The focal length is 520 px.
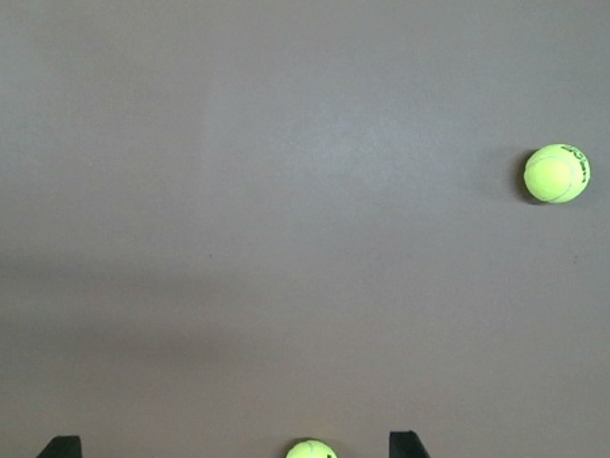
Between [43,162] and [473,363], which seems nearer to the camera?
[43,162]

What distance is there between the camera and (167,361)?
64.0 cm

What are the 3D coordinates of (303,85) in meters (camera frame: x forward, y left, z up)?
(0.628, 0.003, 0.170)

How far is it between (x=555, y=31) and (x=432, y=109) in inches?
6.65

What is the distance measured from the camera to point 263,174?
24.88 inches

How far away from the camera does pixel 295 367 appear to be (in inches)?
25.59

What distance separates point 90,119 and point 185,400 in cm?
36.7

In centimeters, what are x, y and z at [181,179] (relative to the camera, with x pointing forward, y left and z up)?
(62.7, 15.1, 5.9)

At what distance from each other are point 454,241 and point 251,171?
0.26 meters

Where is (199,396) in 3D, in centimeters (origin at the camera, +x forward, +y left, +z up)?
(64.6, 13.4, -21.3)

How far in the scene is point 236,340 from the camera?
25.34 inches

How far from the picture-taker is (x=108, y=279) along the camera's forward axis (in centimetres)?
63.0

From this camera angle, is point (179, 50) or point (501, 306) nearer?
point (179, 50)

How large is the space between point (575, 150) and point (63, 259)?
613mm

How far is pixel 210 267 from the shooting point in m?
0.64

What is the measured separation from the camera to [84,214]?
2.043 ft

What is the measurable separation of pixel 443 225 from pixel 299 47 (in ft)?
0.90

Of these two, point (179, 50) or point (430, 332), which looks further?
point (430, 332)

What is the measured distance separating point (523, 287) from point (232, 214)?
1.216 feet

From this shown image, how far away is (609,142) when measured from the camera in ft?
2.14

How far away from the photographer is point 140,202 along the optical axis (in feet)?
2.05
